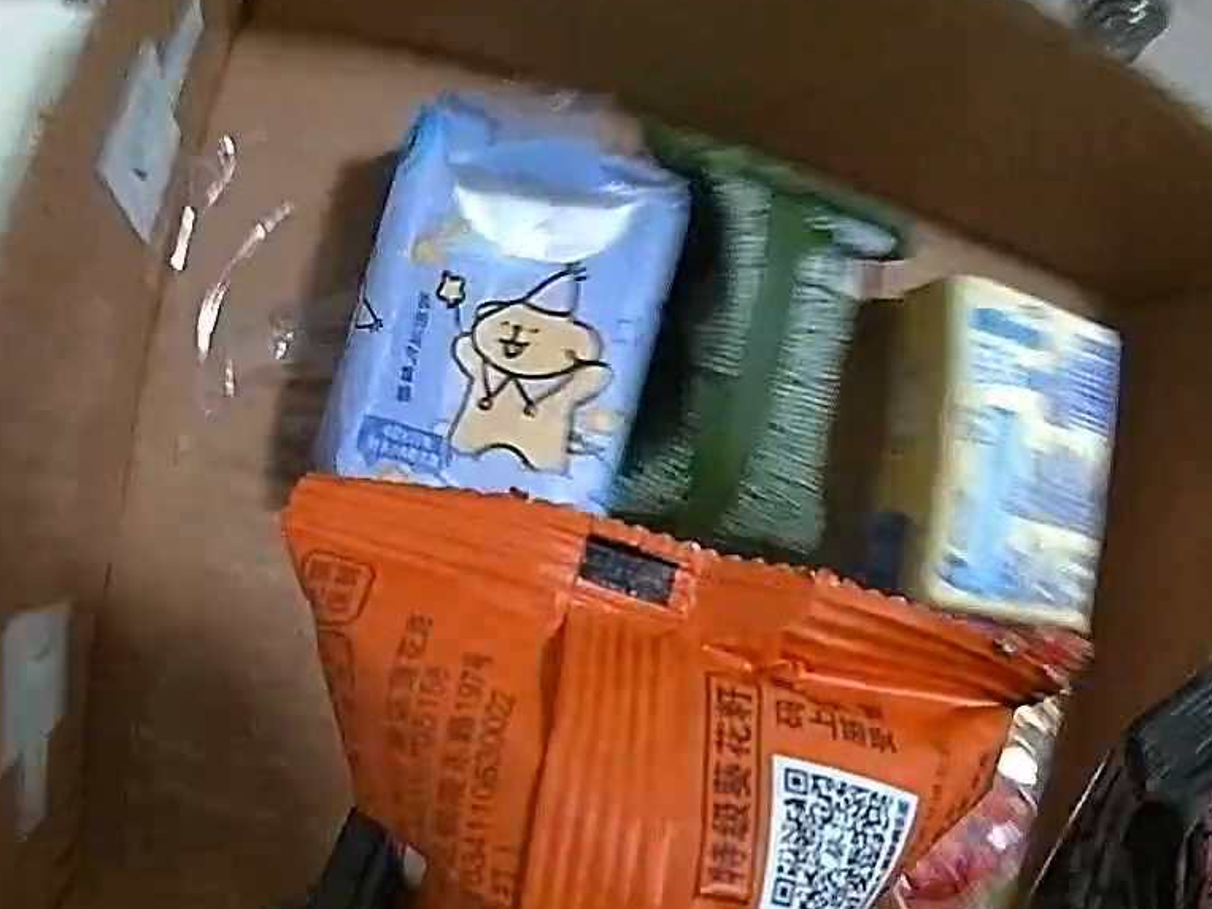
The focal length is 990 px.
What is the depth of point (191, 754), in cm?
22.8
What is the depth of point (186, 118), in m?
0.19
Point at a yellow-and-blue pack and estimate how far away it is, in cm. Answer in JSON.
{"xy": [1011, 450], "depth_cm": 23.3}
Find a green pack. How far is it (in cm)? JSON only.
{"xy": [761, 337], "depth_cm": 21.3}
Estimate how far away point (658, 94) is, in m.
0.24
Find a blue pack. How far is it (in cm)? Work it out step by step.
Position in the image: (507, 302)
Edges: (363, 269), (651, 350)
Size in pixels = sqrt((651 - 363)^2 + (350 - 269)^2) = 299 px
Physical size ≈ 6.7 cm
Distance from the camera = focal length * physical size / size in pixels = 990 * 6.7 / 299 = 22.2 cm
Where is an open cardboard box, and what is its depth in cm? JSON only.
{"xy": [53, 514], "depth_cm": 17.0}
